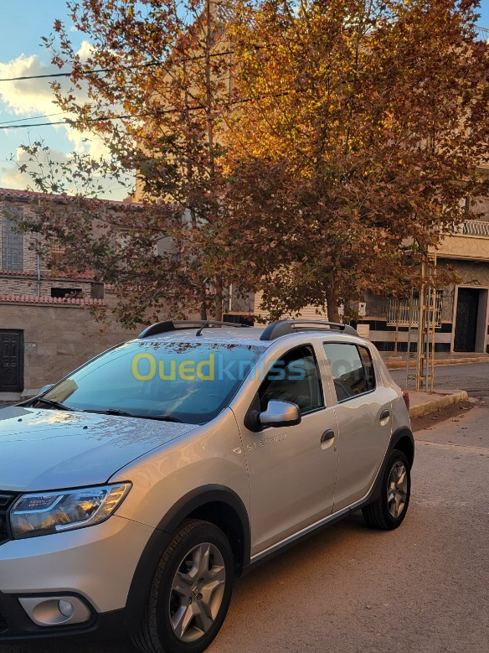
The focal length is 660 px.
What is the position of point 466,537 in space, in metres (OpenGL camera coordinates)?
(1.78, -1.69, -5.16)

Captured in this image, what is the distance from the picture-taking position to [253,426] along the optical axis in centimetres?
361

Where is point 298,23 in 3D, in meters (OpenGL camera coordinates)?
(0.79, 4.41, -9.91)

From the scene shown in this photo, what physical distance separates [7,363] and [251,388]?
63.2 feet

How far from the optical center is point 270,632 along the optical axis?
3490 mm

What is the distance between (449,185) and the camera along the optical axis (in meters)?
10.2

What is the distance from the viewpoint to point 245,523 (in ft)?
11.4

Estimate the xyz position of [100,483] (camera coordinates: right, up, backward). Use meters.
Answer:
(-0.62, -0.68, -2.82)

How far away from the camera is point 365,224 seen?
30.9ft

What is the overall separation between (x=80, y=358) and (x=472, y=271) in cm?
1534

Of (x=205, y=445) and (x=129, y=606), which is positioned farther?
(x=205, y=445)

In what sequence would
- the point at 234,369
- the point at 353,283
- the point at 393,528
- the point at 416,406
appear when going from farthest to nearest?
the point at 416,406, the point at 353,283, the point at 393,528, the point at 234,369

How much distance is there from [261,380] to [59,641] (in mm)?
1769

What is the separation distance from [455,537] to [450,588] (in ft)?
3.57

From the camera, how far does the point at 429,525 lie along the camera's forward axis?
5.53 metres

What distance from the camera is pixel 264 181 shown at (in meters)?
8.88

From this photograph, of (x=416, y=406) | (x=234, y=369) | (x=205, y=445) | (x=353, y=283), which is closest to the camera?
(x=205, y=445)

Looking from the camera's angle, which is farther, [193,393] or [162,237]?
[162,237]

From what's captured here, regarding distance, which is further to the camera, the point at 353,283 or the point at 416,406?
the point at 416,406

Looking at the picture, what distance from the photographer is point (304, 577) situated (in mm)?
4278

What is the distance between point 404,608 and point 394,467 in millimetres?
1667

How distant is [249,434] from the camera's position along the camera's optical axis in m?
3.62

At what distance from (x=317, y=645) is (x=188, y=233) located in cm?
621
